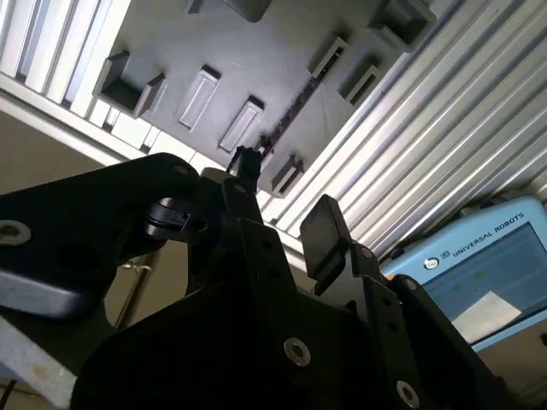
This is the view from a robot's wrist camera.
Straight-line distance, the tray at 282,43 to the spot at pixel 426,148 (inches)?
7.0
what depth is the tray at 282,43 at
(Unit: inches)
11.2
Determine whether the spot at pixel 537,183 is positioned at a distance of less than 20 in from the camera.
Yep.
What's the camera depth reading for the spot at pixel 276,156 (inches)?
13.2
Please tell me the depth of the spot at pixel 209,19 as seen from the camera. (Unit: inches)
10.7
